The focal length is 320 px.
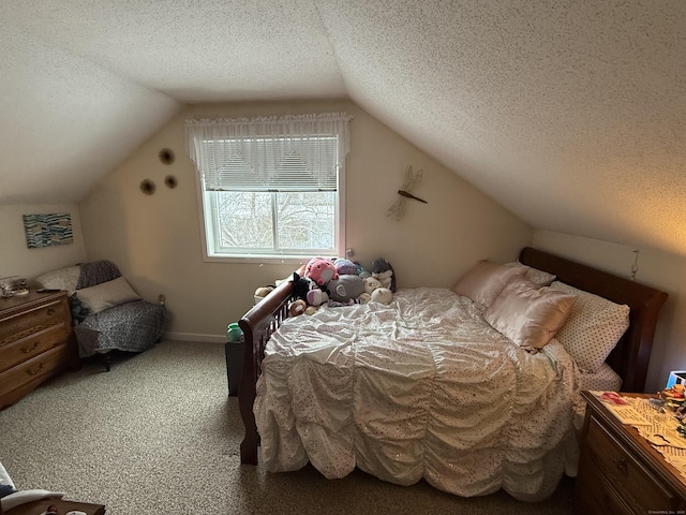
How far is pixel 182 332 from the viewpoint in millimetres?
3270

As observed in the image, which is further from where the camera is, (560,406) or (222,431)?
(222,431)

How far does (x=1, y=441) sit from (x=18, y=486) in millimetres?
487

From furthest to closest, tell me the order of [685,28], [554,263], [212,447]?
1. [554,263]
2. [212,447]
3. [685,28]

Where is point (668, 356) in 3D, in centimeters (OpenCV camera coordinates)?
(149, 45, 149)

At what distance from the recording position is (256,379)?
1.69 m

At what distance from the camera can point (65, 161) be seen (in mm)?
2529

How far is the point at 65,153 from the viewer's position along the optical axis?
8.07 feet

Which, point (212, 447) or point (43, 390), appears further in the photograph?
point (43, 390)

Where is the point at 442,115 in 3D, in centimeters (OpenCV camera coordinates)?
(50, -72, 163)

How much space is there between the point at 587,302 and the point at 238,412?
220 cm

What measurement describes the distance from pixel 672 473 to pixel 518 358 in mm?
652

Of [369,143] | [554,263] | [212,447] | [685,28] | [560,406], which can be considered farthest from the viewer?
[369,143]

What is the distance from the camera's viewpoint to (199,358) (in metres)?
2.88

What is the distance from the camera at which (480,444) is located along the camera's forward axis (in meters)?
1.52

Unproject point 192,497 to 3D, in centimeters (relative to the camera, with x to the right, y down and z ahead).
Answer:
(-73, 115, 156)

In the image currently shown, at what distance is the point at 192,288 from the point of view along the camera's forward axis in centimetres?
318

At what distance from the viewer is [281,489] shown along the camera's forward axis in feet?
5.28

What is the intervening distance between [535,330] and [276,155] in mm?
2321

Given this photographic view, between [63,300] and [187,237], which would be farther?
[187,237]

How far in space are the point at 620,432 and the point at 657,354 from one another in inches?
26.3

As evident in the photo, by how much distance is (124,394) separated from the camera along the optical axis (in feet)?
7.76

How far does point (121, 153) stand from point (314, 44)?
2152mm
